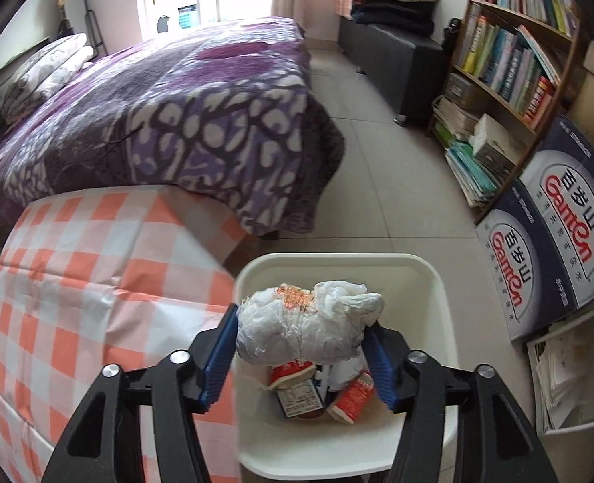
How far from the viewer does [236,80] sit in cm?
31.4

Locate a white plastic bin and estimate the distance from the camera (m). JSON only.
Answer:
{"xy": [340, 263], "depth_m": 0.259}

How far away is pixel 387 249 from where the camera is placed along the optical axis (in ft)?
1.882

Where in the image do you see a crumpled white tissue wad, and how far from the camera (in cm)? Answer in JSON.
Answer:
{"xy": [304, 327], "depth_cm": 8.7}

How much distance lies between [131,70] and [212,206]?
51.7cm

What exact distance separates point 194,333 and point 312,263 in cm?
13.8

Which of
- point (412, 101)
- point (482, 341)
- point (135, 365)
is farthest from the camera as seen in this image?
point (412, 101)

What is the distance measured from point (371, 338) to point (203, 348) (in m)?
0.061

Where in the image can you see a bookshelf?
(512, 67)

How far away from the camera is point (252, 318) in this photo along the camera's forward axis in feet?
0.306

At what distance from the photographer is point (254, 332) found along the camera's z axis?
0.090 metres

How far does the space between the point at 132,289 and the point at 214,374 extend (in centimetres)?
22.7

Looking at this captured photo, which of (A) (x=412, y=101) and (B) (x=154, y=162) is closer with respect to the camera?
(B) (x=154, y=162)

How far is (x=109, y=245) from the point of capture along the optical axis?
25.3cm

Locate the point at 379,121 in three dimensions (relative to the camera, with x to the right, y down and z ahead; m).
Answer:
(0.351, -0.513, 0.925)

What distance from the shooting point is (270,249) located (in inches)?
22.10

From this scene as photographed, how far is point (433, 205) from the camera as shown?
2.189ft

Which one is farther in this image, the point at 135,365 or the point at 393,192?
the point at 393,192

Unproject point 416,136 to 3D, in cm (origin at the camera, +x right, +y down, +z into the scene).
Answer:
(50.0, -44.8, 88.7)

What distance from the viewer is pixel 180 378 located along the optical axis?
6.0 cm
